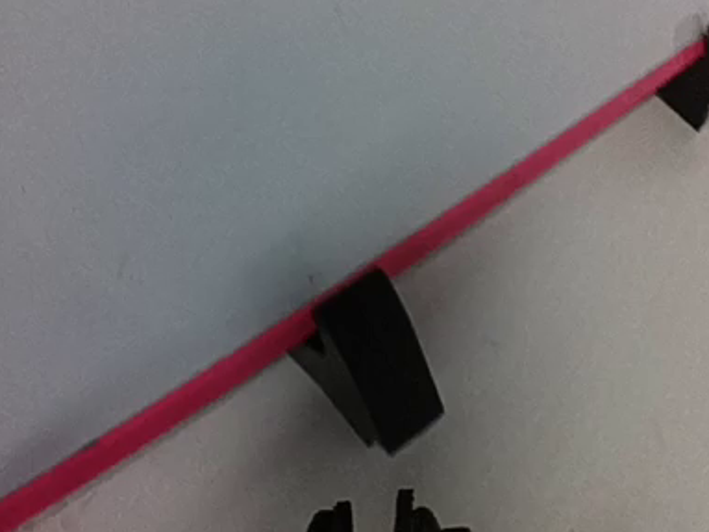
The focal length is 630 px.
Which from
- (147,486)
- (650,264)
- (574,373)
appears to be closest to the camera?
(147,486)

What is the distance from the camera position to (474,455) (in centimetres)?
12.8

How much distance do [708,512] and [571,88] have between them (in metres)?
0.110

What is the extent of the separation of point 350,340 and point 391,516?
0.132ft

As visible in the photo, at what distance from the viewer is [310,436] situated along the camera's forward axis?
12.6 cm

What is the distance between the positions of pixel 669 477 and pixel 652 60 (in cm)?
11.9

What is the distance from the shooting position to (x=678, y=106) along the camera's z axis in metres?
0.201

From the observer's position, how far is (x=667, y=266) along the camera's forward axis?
0.164 meters

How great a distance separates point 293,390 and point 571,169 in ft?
0.347

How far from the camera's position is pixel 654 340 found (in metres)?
0.150

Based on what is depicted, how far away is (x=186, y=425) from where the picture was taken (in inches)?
4.83

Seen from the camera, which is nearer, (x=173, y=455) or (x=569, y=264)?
(x=173, y=455)

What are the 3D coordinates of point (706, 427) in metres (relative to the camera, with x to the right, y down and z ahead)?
(0.087, 0.042, 0.138)

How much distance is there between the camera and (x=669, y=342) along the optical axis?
150 mm

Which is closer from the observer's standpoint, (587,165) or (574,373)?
(574,373)

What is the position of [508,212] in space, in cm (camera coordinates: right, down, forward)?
(4.1, -1.4, 16.5)

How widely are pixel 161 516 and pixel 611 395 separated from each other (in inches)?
4.05

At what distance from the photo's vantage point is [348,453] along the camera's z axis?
12.5 centimetres

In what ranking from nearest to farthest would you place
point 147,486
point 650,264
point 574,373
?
point 147,486
point 574,373
point 650,264

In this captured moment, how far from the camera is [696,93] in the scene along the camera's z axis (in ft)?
0.633

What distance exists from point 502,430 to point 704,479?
0.177 feet

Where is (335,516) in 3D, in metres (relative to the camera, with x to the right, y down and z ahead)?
(-0.003, 0.039, 0.093)
